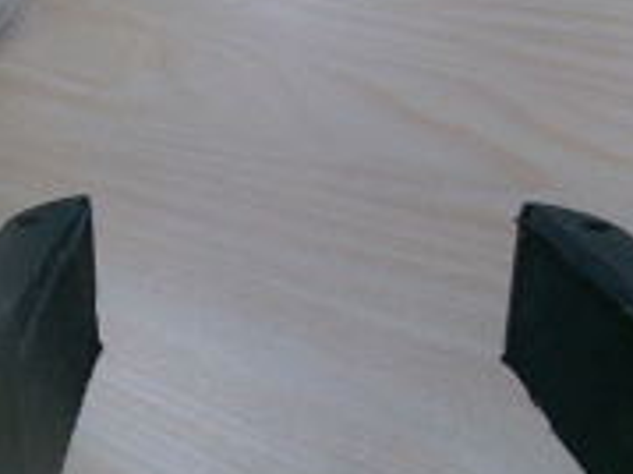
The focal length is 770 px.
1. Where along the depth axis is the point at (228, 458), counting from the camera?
155mm or so.
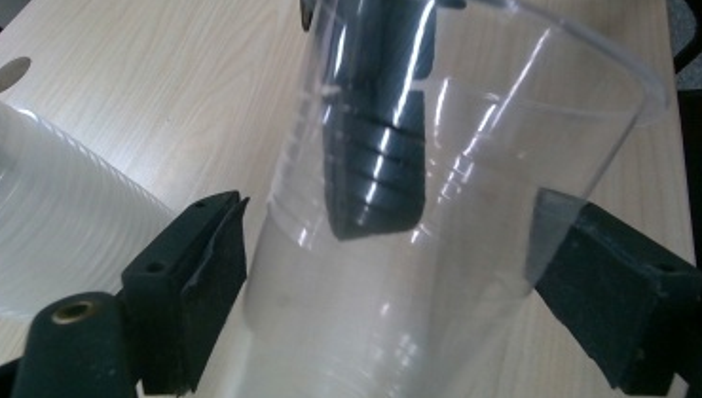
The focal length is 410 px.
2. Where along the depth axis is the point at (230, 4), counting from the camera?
328mm or so.
